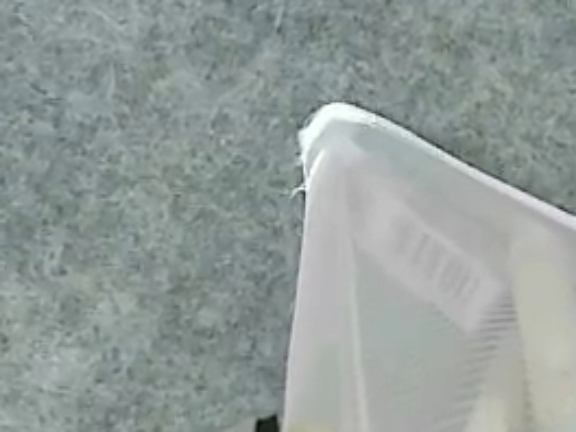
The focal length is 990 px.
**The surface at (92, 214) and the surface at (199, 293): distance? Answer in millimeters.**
It's about 35 mm.

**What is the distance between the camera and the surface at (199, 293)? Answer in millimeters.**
Somewhere near 267 mm.

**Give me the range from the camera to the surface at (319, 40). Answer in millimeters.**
The camera is 276 mm from the surface at (319, 40).

